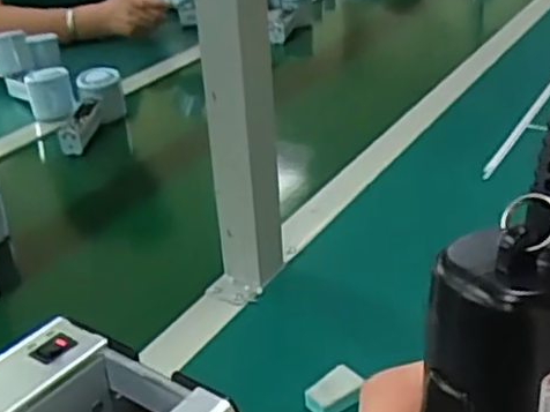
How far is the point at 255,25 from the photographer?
123.6cm

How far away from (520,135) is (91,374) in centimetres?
67.2

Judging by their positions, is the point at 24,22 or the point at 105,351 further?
the point at 24,22

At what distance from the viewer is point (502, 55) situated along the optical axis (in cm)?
115.9

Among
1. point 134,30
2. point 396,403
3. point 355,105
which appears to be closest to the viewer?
point 396,403

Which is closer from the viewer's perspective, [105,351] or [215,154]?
[105,351]

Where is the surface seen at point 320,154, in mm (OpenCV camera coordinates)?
(97, -110, 1627)

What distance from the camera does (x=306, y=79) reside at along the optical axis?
1433 millimetres

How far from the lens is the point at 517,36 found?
1240 millimetres

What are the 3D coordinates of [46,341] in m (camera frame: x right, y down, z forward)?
(-0.115, 0.068, 0.393)

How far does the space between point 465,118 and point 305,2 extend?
1.669 ft

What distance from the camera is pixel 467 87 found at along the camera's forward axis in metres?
1.07

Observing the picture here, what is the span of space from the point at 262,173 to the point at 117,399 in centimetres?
114.8

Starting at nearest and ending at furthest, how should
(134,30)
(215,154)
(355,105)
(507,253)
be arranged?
(507,253), (215,154), (134,30), (355,105)

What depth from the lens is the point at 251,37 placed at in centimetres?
125.6

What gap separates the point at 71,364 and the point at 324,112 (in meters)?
1.21

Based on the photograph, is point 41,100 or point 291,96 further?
point 291,96

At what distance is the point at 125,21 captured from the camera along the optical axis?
1372 mm

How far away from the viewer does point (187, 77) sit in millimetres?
1306

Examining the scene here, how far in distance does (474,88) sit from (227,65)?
0.57 m

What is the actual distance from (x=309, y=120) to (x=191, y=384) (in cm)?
119.9

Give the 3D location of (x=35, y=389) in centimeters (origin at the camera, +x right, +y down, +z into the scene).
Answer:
(-11.4, 8.7, 36.8)

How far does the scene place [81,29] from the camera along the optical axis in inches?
55.51
